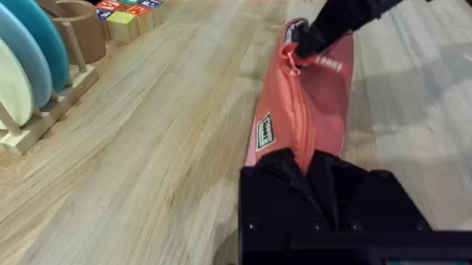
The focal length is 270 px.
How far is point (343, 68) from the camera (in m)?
0.256
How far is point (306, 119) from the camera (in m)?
0.197
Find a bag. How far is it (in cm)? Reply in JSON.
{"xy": [299, 124], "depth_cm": 19.7}
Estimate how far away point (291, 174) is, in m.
0.138
